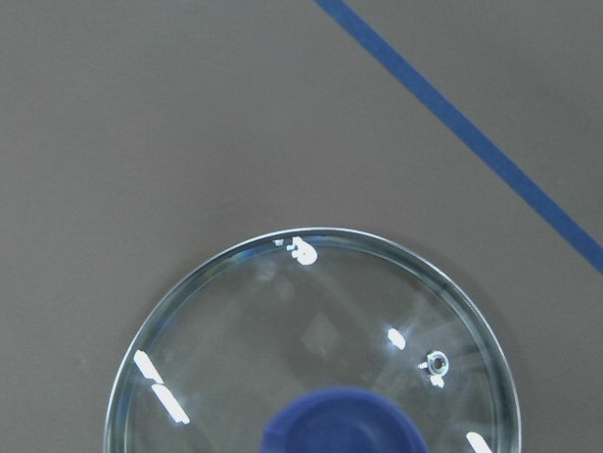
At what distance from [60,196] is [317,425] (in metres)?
0.151

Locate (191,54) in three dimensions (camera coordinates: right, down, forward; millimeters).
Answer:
(-53, -83, 219)

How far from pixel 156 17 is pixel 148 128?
0.181 ft

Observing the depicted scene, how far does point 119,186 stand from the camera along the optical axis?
211mm

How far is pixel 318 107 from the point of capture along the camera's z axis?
0.223 meters

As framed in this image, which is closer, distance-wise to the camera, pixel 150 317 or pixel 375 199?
pixel 150 317

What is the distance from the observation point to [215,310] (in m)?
0.205

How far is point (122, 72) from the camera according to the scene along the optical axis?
216 mm

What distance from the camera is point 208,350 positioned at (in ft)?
0.665

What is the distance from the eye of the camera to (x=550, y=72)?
0.237 m

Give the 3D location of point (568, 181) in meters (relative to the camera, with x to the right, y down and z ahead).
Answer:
(0.136, -0.023, 0.232)

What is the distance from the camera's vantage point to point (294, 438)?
0.171 metres

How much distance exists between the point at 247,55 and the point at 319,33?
0.124 feet

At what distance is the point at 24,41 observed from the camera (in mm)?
212

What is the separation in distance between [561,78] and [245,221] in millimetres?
180

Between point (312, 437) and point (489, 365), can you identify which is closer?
point (312, 437)

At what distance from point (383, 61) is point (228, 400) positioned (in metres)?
0.178

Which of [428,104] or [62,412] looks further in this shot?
[428,104]

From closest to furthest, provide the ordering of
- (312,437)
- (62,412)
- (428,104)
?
(312,437), (62,412), (428,104)

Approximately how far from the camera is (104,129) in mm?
212

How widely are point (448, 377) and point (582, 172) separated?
0.126 meters

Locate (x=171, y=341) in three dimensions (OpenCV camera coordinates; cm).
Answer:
(-5.8, 5.1, 20.1)

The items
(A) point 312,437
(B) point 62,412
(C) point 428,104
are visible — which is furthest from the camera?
(C) point 428,104
